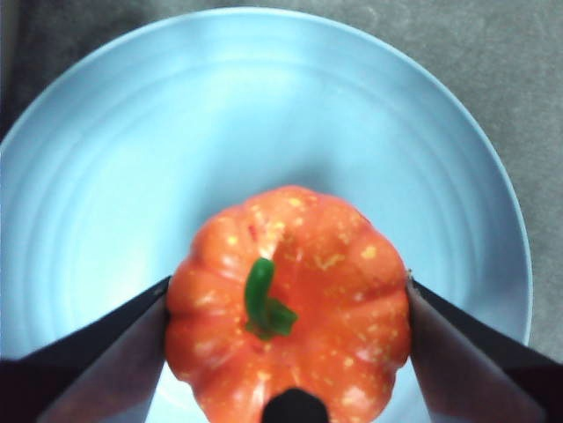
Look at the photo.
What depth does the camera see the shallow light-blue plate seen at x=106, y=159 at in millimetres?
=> About 155mm.
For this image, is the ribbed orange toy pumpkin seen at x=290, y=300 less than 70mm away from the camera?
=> No.
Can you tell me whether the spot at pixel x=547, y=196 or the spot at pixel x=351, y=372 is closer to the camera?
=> The spot at pixel x=351, y=372.
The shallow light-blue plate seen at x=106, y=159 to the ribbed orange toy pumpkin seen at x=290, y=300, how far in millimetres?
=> About 97mm.
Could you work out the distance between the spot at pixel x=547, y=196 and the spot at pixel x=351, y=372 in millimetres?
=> About 138mm.
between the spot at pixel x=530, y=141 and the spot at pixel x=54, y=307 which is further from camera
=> The spot at pixel x=530, y=141.
